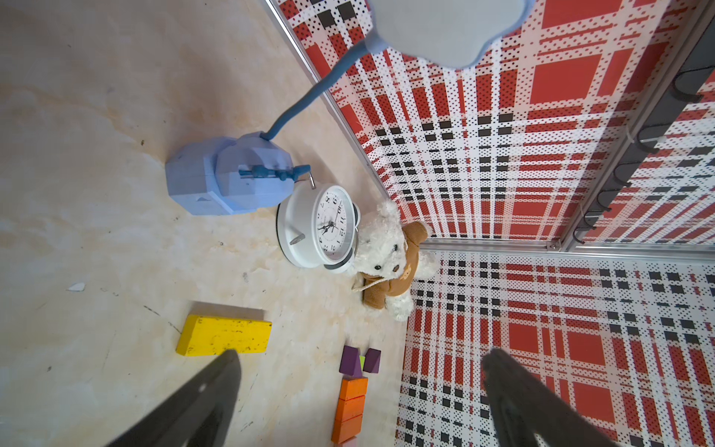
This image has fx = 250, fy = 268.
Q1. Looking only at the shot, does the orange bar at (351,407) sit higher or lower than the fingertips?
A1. lower

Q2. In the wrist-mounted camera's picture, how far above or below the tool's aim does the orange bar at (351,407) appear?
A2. 0.393 meters down

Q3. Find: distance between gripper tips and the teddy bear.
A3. 0.344 meters

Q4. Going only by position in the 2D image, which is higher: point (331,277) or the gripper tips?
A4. point (331,277)

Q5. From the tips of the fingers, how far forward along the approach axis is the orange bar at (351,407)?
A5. 0.199 meters

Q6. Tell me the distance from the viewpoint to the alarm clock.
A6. 0.297 meters

